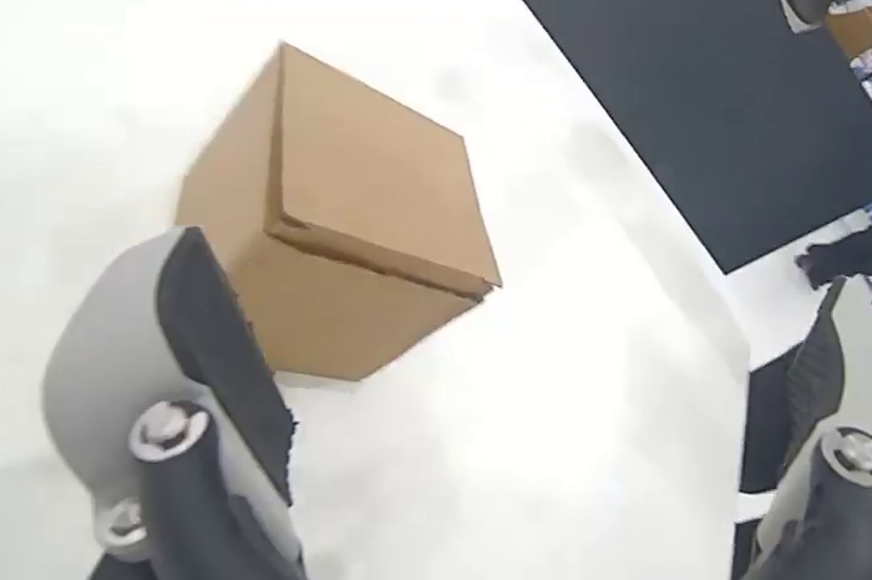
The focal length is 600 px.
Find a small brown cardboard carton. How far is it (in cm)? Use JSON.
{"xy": [336, 205], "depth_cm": 17.2}
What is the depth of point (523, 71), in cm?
53.0
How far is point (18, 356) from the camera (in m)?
0.170
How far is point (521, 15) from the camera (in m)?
0.592
